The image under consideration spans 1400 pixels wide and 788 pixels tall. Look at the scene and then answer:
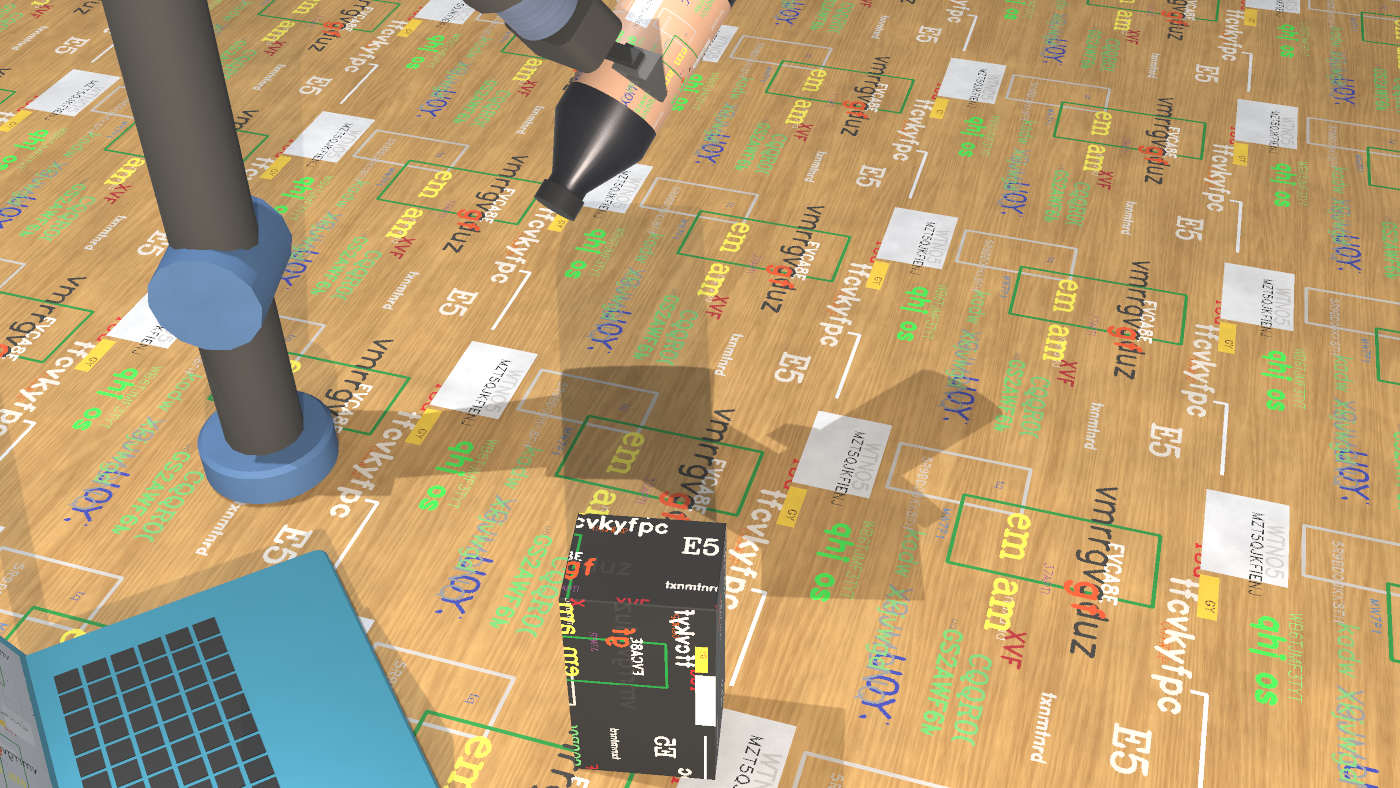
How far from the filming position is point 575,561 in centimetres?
89.1

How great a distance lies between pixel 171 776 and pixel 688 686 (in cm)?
34.5

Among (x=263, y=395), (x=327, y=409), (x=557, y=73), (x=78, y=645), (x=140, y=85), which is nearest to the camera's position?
(x=140, y=85)

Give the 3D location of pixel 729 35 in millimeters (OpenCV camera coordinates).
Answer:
(34, -418, 1737)

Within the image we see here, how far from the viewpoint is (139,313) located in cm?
134.7

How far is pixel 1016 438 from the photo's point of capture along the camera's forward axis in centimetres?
121.8

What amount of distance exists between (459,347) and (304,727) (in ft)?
1.362

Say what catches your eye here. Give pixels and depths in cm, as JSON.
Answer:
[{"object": "bottle", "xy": [619, 109], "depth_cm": 93.3}]

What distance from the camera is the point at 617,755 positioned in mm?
966

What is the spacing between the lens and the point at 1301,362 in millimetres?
1289

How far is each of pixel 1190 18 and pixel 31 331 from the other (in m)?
1.313

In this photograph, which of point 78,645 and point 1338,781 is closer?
point 1338,781

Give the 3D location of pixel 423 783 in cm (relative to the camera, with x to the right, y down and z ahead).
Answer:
(-17.8, 25.1, 95.9)

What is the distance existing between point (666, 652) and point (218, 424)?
48.3 centimetres

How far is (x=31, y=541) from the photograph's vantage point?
1136mm

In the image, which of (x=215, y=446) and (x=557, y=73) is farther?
(x=557, y=73)

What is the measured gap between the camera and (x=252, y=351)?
3.586ft

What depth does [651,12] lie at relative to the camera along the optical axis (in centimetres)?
93.7
